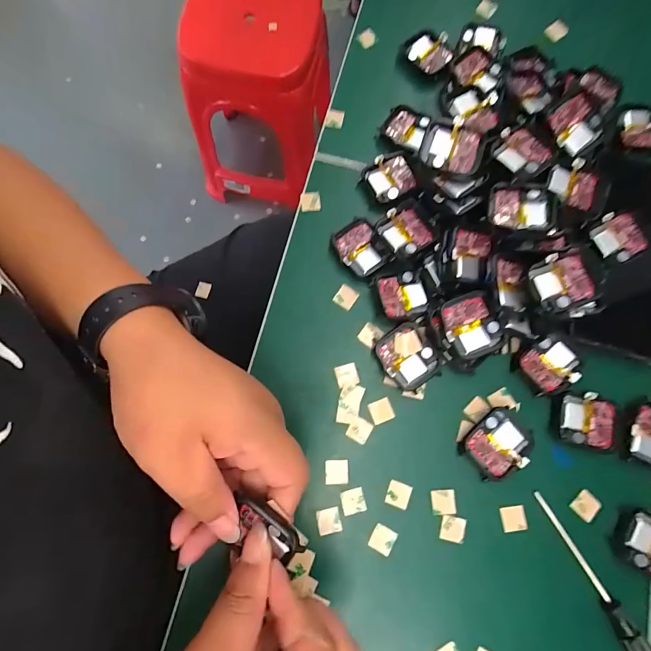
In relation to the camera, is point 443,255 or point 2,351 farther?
point 443,255

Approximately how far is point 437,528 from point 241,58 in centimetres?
112.7

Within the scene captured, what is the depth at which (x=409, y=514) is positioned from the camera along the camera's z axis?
0.244m

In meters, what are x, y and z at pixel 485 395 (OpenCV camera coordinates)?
(0.117, 0.051, 0.262)

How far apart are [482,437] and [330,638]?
15.0cm

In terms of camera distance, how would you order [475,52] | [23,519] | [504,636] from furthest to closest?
[475,52] → [504,636] → [23,519]

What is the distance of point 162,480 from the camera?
0.597 feet

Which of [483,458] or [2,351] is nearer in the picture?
[2,351]

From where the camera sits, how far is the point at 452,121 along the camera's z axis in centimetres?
25.6

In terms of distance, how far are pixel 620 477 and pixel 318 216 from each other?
288 mm

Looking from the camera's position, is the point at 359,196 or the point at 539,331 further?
the point at 359,196

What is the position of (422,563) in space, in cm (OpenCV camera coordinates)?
(6.4, 15.8, 23.8)

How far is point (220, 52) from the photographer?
969 millimetres

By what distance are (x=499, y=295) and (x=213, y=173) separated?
92.2 centimetres

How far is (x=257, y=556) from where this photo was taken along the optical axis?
0.618 ft

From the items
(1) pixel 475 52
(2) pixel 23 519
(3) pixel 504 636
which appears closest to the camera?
(2) pixel 23 519

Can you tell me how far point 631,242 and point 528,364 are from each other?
12.2cm

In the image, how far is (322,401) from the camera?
0.260m

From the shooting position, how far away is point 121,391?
7.22 inches

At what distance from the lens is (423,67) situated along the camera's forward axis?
0.319 m

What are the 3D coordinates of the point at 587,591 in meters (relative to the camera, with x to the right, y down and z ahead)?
(0.170, 0.173, 0.233)

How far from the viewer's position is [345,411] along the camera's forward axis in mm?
258

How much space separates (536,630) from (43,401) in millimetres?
328
